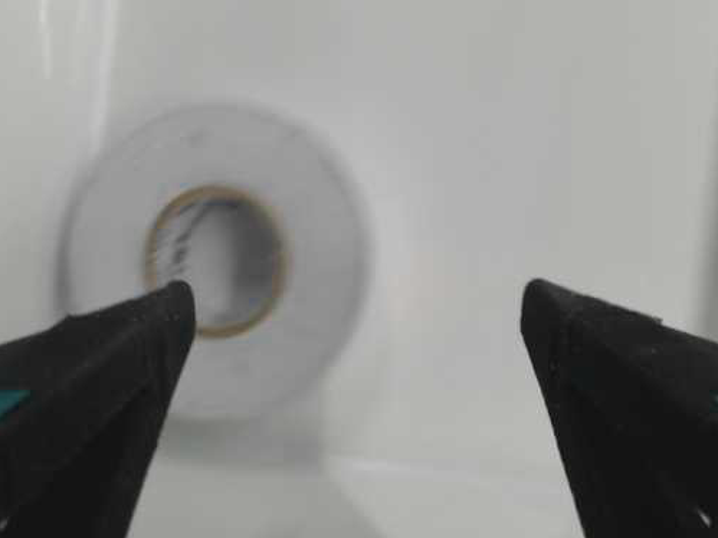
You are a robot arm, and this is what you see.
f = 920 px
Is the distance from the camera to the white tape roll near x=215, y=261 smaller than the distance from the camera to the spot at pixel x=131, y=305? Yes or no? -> no
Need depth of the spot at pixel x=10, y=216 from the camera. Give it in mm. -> 230 millimeters or so.
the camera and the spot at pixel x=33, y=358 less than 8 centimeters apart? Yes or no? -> no
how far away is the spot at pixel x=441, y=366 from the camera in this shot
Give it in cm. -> Maybe 23 centimeters.
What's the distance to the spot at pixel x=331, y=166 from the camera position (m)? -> Roughly 0.21 meters.
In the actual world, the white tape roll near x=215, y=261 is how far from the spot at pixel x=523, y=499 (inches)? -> Estimated: 4 inches.
